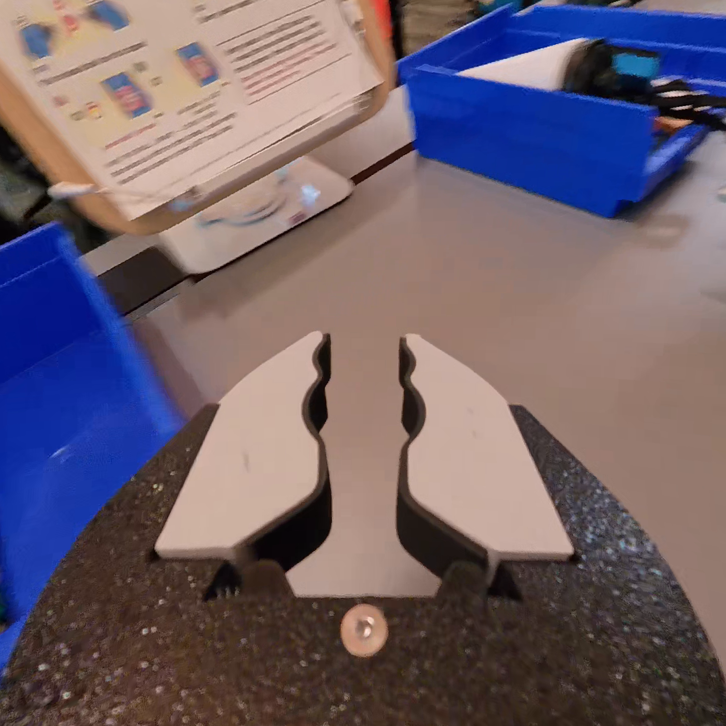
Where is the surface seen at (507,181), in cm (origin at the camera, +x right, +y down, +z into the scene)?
(16.6, -20.8, 43.6)

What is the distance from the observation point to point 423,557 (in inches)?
2.92

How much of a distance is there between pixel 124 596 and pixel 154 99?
1.207 feet

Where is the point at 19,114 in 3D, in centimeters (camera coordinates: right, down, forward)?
(-23.7, -17.1, 26.8)

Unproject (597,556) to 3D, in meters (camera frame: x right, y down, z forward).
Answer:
(0.038, 0.031, 0.060)

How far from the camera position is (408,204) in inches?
17.62

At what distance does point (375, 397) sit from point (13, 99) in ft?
1.067

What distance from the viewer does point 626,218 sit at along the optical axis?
37.5 centimetres

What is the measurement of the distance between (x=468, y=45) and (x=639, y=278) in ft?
1.246

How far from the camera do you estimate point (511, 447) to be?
0.081 m

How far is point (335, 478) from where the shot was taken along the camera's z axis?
26.5 cm

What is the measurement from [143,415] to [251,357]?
100 mm

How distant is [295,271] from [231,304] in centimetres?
7.5

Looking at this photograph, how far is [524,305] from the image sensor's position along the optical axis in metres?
0.330

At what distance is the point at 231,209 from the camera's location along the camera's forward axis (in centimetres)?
48.4

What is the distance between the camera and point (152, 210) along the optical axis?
12.13 inches

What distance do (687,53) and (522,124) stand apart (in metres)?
0.209

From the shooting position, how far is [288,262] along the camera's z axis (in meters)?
0.420
